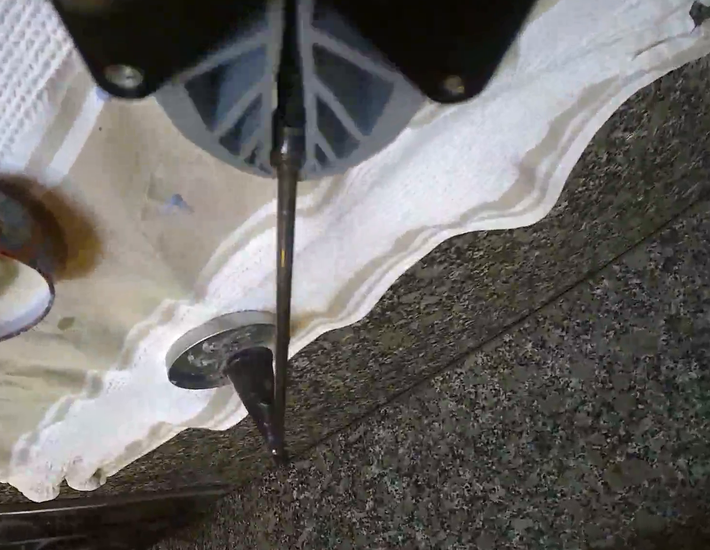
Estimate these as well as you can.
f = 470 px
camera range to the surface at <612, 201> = 15 inches
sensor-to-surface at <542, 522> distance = 18 inches
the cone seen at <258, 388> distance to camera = 9 inches
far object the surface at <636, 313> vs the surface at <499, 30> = The surface at <636, 313>
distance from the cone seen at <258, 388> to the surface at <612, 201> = 12 inches
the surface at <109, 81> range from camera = 3 inches
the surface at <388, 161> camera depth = 8 inches
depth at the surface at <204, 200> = 7 inches
